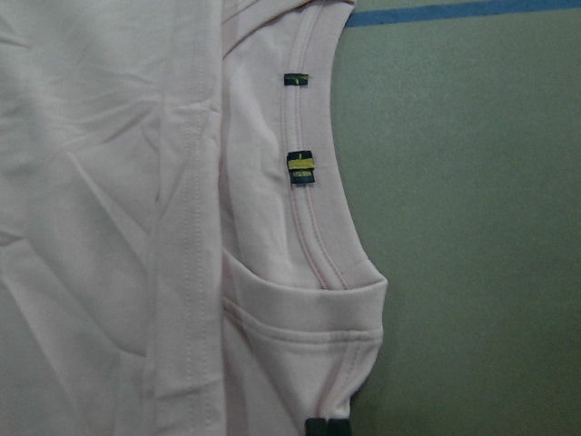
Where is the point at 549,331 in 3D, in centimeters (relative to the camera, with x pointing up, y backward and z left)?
(-4.6, -16.7, -10.3)

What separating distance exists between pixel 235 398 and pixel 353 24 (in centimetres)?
19.5

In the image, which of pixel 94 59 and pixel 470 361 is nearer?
pixel 470 361

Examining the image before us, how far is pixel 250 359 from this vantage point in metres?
0.17

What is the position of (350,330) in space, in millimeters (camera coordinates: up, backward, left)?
(-46, -170, -24)

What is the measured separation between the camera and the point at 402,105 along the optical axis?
20.8cm

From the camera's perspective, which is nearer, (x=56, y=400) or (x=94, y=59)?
(x=56, y=400)

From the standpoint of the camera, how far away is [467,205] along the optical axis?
0.19m

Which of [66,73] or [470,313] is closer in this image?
[470,313]

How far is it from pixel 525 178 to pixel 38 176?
23.0 centimetres

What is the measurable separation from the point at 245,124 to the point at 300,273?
0.08 m

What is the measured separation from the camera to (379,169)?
19.7 cm

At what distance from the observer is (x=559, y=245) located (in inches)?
7.04

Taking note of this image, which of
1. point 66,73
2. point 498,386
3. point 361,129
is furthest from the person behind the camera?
point 66,73

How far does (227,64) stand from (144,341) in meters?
0.14

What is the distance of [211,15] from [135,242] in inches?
5.14

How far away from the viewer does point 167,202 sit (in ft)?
0.63

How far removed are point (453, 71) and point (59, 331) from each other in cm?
22.1

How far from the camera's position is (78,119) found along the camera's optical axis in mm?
215

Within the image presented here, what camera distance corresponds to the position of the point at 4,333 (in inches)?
7.03

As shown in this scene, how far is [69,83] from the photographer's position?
22.4cm

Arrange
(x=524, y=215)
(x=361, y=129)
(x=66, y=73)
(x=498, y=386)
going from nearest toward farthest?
(x=498, y=386) < (x=524, y=215) < (x=361, y=129) < (x=66, y=73)

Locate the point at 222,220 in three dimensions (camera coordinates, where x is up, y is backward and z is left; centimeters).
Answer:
(-0.2, -19.1, 3.1)
